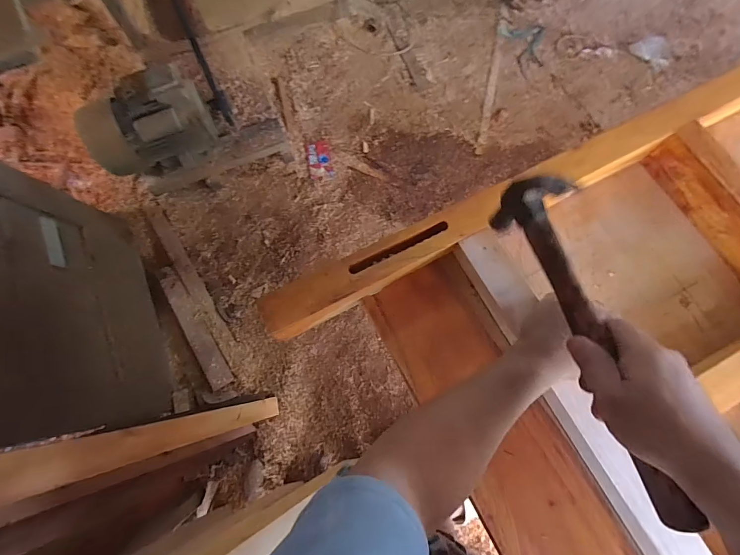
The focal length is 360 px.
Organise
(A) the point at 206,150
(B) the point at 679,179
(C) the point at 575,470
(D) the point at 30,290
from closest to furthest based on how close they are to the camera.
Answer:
(C) the point at 575,470, (B) the point at 679,179, (D) the point at 30,290, (A) the point at 206,150

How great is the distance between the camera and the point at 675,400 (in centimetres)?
27.3

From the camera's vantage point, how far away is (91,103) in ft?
4.185

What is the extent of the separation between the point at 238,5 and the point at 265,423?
1.642 m

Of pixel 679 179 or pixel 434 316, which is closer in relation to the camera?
pixel 434 316

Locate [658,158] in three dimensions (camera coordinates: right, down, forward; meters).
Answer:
(0.461, -0.191, 0.583)

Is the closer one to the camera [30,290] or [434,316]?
[434,316]

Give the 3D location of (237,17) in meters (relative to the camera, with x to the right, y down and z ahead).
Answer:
(-0.545, -1.073, 1.503)

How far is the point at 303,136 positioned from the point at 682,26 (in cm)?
180.8

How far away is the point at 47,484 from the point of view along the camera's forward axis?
2.000 ft

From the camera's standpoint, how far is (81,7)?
164.1 centimetres

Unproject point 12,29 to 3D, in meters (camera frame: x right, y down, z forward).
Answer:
(-0.985, -0.683, 1.005)

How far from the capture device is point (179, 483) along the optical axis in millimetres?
1090

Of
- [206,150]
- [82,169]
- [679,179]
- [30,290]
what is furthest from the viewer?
[82,169]

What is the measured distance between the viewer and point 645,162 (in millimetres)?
605

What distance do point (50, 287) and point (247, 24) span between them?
1.265 metres

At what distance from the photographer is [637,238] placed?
579 millimetres

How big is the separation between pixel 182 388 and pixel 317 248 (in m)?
0.706

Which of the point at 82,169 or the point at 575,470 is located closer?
the point at 575,470

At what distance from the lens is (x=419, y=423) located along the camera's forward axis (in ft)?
1.112

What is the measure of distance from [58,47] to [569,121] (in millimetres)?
2333

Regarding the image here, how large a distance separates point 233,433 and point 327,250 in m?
0.730

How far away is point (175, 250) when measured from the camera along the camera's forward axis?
1.461 meters
